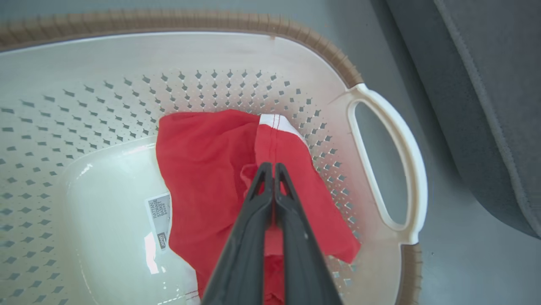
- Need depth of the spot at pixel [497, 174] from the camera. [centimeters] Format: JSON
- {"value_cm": 25.4}
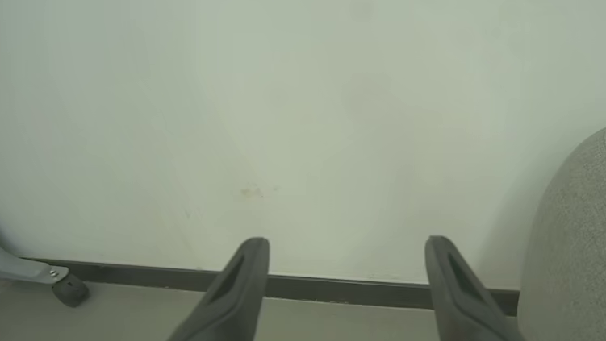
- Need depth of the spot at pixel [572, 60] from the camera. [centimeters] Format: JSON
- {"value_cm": 36.1}
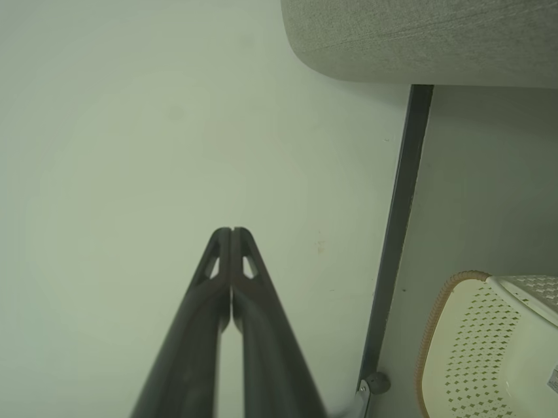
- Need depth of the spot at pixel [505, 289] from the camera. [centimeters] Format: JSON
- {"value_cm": 38.7}
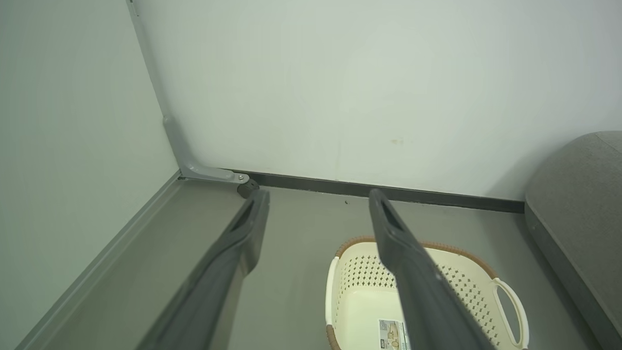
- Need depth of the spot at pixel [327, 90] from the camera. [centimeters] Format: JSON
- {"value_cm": 63.3}
